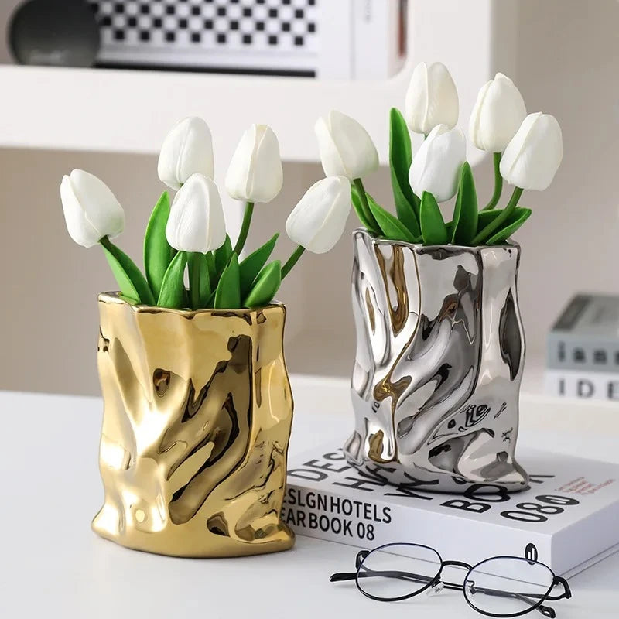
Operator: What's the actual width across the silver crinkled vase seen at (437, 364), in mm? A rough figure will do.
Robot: 108mm
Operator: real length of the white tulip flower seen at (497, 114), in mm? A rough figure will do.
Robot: 47mm
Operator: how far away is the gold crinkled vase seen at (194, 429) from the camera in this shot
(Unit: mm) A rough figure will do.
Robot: 1032mm
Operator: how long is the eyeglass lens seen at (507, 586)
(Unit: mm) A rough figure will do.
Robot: 52mm
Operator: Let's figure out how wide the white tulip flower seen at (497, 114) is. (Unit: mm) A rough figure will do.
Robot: 31mm
